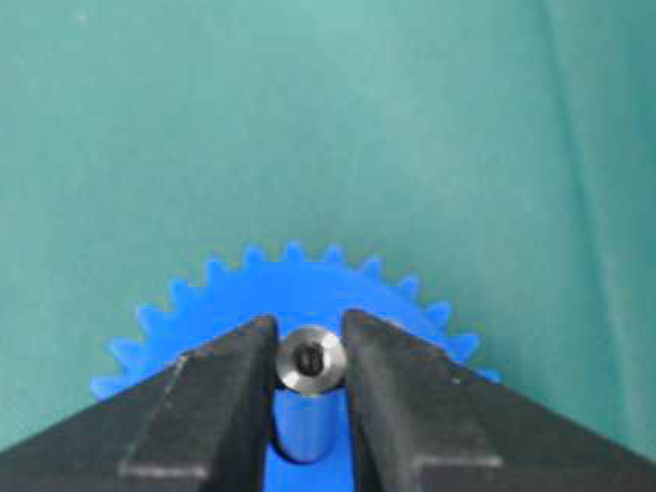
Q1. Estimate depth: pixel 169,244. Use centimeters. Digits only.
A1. 24.3

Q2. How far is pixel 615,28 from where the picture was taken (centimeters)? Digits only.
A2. 26.8

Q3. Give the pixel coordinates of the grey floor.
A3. no grey floor in view

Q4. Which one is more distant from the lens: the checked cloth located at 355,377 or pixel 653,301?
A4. no checked cloth in this image

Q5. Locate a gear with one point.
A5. 224,293

